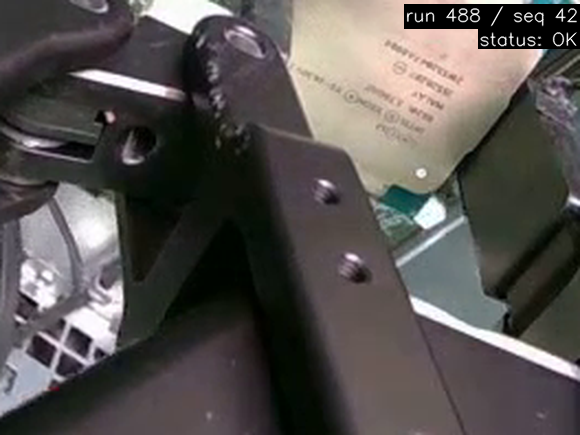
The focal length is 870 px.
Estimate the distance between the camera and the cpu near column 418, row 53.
14.1cm
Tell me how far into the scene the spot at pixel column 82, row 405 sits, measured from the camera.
6.5cm
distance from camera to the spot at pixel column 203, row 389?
7.0cm
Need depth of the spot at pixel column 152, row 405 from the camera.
6.7cm
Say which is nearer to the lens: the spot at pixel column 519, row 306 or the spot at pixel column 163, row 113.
The spot at pixel column 163, row 113
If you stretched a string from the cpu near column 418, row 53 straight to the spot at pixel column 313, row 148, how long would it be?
5.6cm
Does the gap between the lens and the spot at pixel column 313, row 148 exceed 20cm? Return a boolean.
False
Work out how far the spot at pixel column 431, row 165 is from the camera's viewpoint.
15.5cm
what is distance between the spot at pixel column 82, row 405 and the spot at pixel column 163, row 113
4.8cm
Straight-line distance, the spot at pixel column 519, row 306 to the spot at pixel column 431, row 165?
3.7cm
